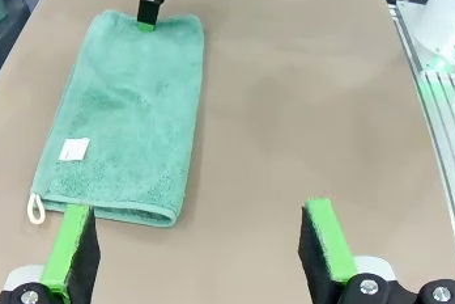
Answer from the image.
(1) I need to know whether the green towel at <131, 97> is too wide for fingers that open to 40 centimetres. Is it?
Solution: No
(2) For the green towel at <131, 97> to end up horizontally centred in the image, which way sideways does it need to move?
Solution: Right
